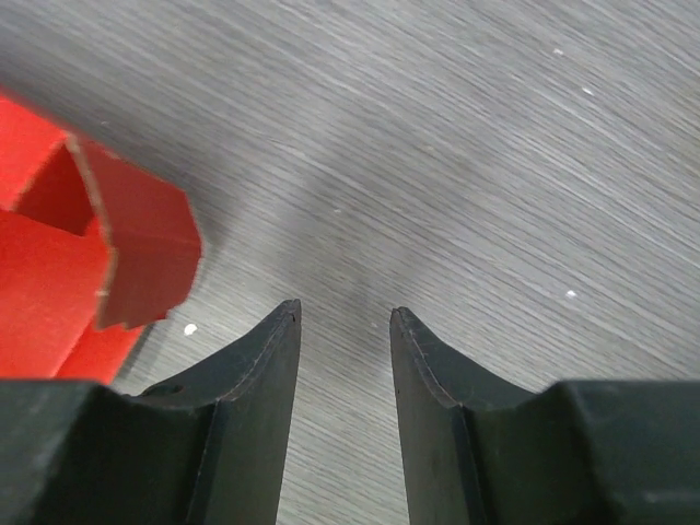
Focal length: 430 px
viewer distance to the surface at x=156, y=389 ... 7.5 centimeters
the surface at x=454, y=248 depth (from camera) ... 19.1 centimeters
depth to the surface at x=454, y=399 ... 6.9 centimeters
